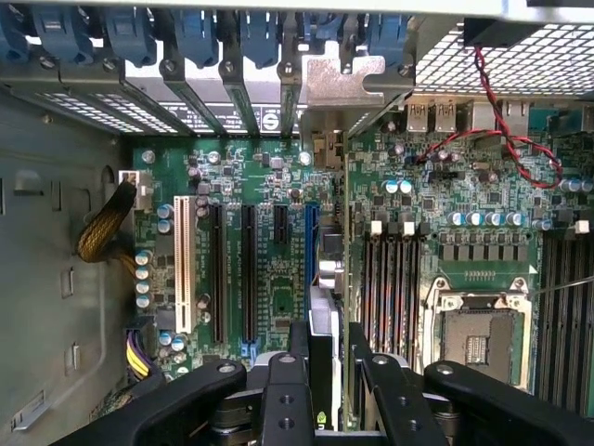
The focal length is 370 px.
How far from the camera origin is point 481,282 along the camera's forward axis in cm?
24.8

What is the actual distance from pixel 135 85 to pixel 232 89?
0.035 meters

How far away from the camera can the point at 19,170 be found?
0.143 m

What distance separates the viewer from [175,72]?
12.5 centimetres

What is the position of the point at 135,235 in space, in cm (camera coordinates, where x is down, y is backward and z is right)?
(0.5, -23.5, -10.4)

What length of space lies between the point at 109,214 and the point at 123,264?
7.5 cm

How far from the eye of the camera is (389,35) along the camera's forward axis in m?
0.112

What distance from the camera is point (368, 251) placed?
241mm

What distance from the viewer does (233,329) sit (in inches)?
9.52

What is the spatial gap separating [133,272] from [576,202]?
0.304 metres

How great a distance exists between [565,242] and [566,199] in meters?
0.030

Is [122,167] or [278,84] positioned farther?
[122,167]

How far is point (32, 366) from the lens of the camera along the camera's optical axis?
151mm

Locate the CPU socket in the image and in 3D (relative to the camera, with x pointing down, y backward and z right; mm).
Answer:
[479,338], at (77, -250, 126)

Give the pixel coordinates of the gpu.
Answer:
(327, 264)

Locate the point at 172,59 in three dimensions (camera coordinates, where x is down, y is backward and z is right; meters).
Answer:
(-0.057, -0.123, -0.042)

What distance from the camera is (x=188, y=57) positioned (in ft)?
0.383

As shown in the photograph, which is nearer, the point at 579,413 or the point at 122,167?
the point at 122,167

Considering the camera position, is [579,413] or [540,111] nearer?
[540,111]
